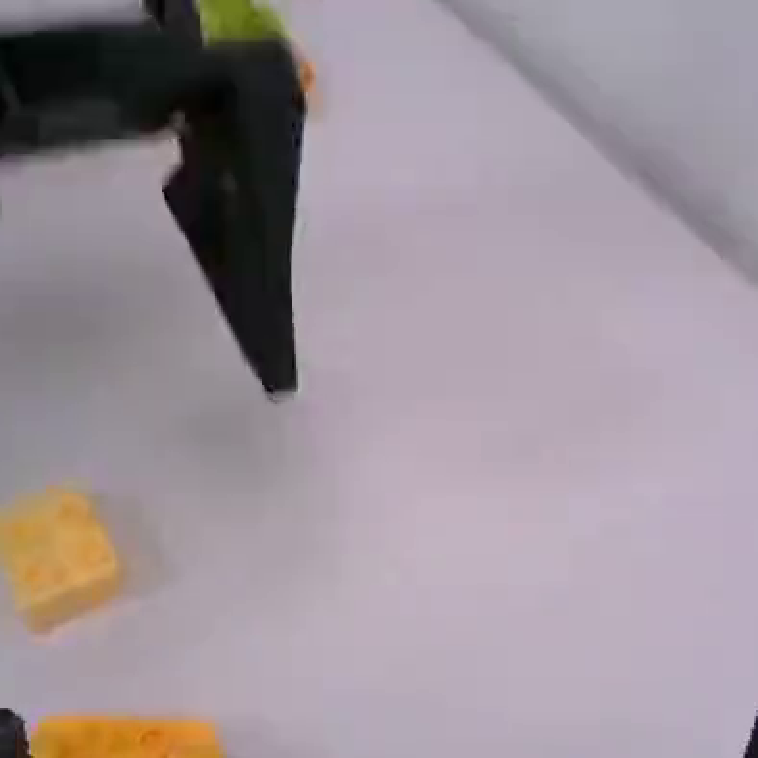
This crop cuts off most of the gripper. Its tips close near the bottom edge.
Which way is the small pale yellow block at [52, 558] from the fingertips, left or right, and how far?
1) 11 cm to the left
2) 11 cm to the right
1
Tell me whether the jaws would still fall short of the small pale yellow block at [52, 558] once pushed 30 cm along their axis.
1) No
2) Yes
1
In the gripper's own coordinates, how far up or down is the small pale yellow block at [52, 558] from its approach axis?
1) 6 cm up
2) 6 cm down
2
